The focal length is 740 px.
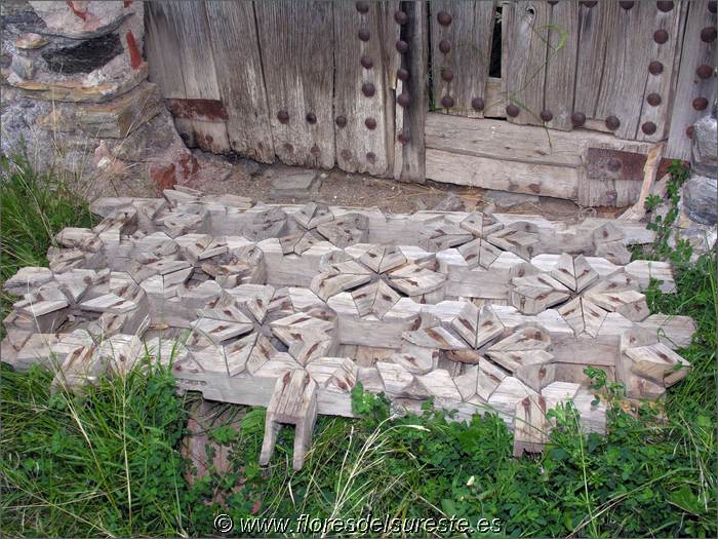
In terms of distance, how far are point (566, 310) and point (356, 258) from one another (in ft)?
2.96

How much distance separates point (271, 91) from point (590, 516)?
283 cm

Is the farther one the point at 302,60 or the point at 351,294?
the point at 302,60

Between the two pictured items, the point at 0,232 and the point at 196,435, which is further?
the point at 0,232

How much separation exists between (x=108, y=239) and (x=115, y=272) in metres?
0.28

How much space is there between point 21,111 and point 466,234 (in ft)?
8.08

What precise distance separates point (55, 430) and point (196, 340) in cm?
58

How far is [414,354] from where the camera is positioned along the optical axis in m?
2.72

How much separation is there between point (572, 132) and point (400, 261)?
4.04 ft

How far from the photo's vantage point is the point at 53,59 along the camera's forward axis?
380cm

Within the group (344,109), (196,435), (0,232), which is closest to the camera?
(196,435)

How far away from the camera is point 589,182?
3.74 metres

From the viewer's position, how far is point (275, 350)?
9.05 feet

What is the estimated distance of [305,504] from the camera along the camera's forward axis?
240 centimetres

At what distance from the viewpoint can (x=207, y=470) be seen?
262 centimetres

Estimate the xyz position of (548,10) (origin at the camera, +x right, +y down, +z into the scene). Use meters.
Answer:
(0.88, -1.20, 3.42)

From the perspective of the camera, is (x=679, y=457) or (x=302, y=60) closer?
(x=679, y=457)

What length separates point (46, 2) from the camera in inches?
146

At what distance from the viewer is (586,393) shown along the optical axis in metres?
2.52

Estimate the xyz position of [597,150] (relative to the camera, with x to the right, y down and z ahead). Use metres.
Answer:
(1.18, -0.59, 3.64)

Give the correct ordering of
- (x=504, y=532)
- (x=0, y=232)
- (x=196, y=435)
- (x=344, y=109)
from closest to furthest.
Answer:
(x=504, y=532) < (x=196, y=435) < (x=0, y=232) < (x=344, y=109)

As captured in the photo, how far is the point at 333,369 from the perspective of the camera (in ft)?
8.63

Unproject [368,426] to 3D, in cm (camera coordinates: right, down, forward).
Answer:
(3, 53, 250)
